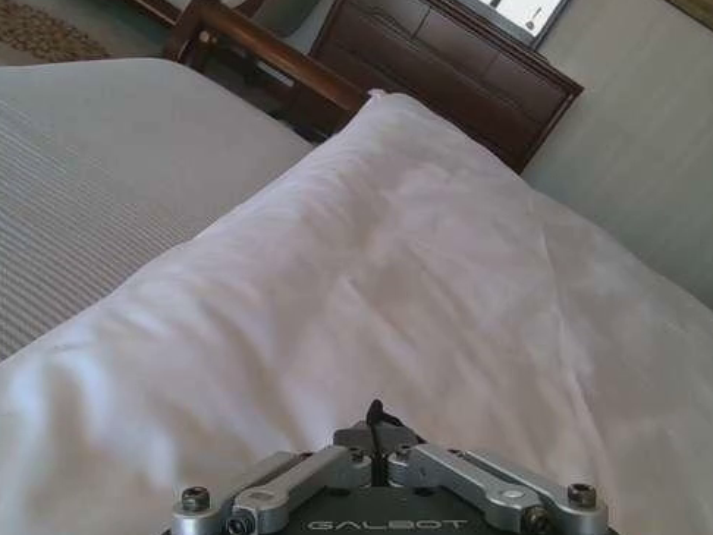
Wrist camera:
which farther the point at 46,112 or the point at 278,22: the point at 278,22
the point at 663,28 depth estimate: 290 cm
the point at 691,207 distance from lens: 313 cm
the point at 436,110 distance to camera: 276 cm
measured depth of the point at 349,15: 268 cm
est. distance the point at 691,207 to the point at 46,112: 322 cm
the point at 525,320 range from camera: 56 cm
